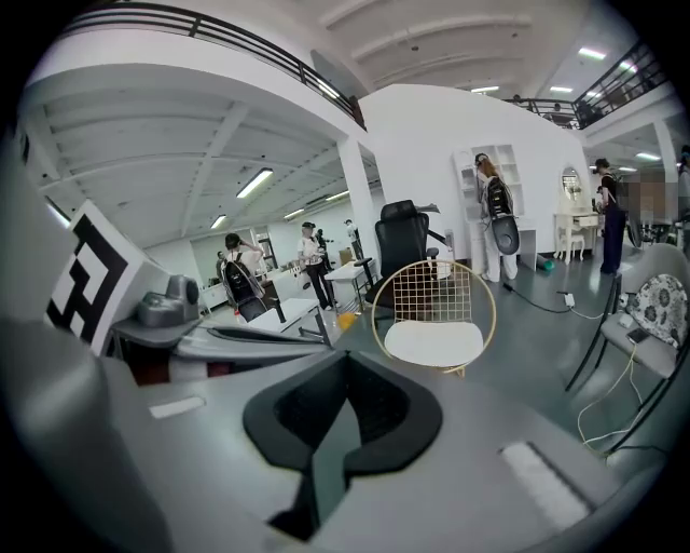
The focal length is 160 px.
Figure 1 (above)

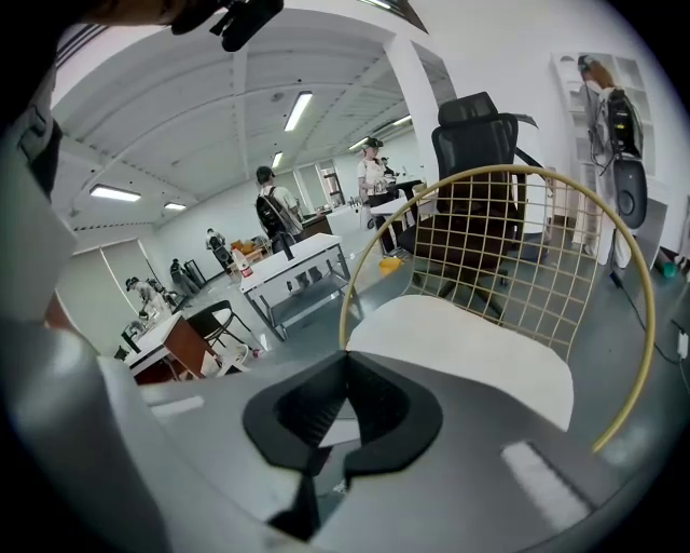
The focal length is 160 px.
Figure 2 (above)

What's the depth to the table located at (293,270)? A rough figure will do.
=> 95 centimeters
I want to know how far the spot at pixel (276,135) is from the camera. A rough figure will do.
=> 294 centimeters
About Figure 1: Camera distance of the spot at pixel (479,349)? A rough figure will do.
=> 45 centimeters
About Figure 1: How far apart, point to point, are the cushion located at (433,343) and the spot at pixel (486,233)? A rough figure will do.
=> 192 centimeters
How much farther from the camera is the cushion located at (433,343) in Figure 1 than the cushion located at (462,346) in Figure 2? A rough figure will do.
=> 34 centimeters
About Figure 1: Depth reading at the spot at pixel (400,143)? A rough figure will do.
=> 234 centimeters
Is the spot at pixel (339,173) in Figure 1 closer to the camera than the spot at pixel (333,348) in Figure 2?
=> no
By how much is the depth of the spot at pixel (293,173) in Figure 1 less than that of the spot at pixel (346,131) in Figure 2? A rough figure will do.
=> 79 centimeters
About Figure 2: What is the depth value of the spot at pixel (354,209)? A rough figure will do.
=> 395 centimeters
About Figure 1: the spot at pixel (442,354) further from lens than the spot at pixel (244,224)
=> no
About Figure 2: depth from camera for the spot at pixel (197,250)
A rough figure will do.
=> 455 centimeters
